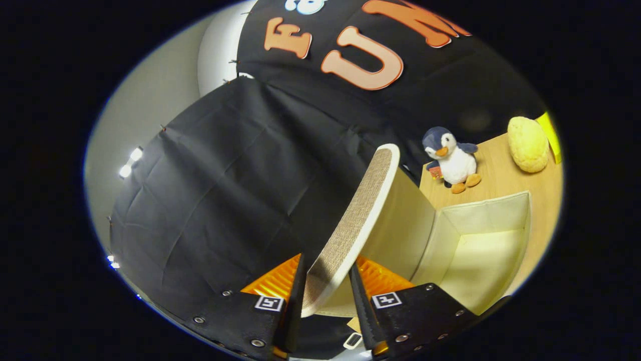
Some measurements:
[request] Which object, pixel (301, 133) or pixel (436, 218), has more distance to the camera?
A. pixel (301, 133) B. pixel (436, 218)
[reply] A. pixel (301, 133)
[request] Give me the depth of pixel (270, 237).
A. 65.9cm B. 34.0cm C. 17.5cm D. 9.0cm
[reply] A. 65.9cm
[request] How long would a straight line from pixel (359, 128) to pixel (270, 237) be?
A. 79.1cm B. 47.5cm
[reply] A. 79.1cm
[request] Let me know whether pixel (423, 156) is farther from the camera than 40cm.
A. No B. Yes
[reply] B. Yes
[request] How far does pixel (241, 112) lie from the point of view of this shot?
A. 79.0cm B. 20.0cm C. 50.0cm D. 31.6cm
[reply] A. 79.0cm
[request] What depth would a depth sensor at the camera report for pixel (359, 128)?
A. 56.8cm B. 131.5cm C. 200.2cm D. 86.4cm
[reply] D. 86.4cm
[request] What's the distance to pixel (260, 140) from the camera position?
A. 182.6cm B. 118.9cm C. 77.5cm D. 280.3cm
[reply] C. 77.5cm
